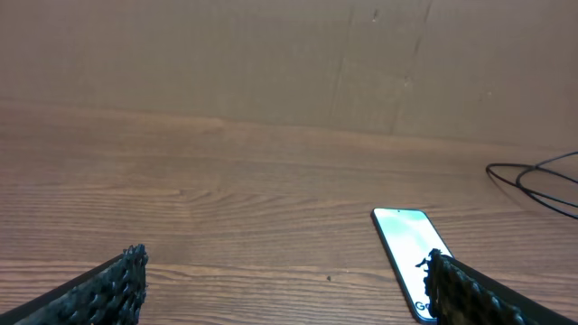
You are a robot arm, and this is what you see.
(1) How far are the tips of the gripper jaws from the phone? Report lengths in millimeters.
Solution: 306 millimetres
